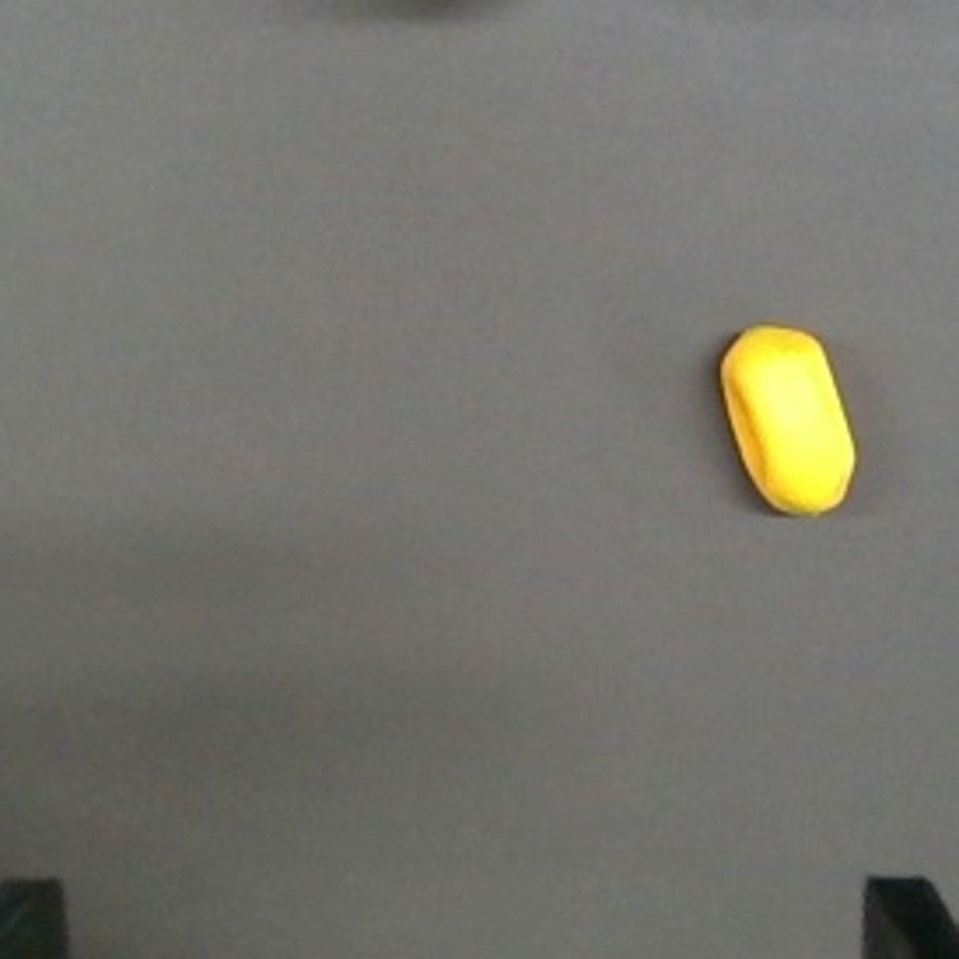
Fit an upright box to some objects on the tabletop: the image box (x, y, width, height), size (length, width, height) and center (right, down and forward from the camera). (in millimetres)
yellow object: [721, 326, 137, 188]; [77, 44, 45]; [127, -27, 564] mm

